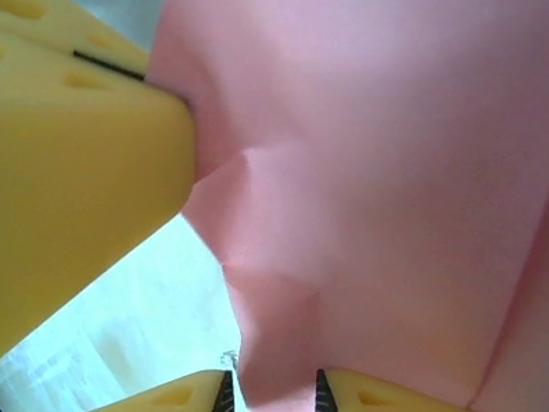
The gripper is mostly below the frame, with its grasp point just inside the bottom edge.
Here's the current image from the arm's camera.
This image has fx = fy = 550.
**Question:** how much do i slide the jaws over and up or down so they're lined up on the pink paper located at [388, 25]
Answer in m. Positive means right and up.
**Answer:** +0.013, +0.062

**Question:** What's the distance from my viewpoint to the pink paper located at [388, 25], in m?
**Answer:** 0.066

